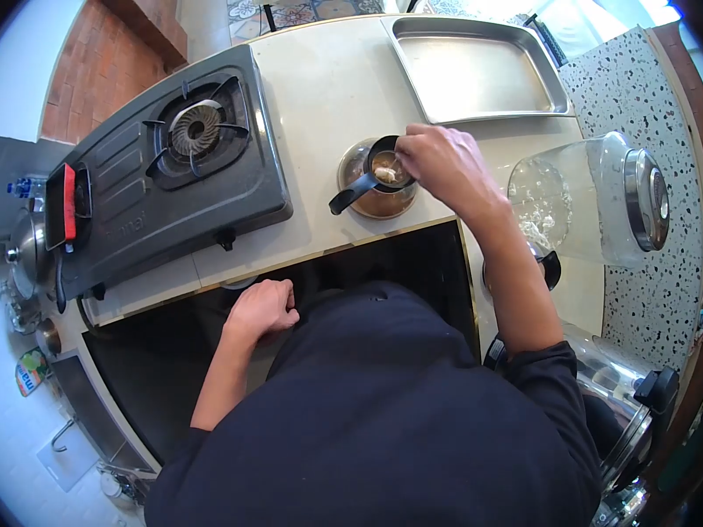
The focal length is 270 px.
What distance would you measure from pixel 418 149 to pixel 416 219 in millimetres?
292

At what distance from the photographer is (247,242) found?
54.5 centimetres

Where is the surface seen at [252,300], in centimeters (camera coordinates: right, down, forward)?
(-15.3, 5.7, 39.7)

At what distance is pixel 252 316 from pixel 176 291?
0.314 m

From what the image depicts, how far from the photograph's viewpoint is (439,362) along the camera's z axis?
0.279 m

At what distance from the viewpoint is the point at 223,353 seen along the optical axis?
14.09 inches

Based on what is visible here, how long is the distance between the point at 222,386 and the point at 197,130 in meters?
0.459

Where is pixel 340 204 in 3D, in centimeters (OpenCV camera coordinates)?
(-1.6, -8.6, 38.9)

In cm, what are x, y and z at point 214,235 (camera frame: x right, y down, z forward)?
(-25.2, -5.2, 45.1)

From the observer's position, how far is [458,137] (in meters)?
0.279

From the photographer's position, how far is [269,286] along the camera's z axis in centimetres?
43.9

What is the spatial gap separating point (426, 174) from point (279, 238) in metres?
0.353

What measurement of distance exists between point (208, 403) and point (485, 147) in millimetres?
761

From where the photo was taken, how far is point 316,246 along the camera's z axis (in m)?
0.559

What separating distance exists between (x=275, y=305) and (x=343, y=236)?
0.218 m

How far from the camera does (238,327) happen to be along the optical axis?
0.363m

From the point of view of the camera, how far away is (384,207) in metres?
0.511

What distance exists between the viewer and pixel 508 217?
25.7 cm
